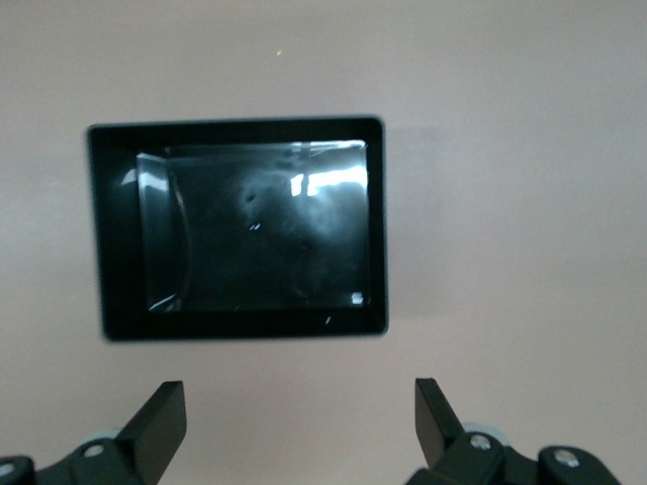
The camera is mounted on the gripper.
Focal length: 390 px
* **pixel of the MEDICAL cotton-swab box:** MEDICAL cotton-swab box not found.
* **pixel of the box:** (x=238, y=124)
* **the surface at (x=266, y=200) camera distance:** 520 mm.
